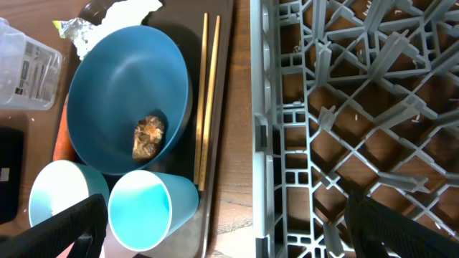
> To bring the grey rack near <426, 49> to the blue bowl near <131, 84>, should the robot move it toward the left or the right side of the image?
left
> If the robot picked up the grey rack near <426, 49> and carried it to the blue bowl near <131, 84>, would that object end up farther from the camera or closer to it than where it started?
farther
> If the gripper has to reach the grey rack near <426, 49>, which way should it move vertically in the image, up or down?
up
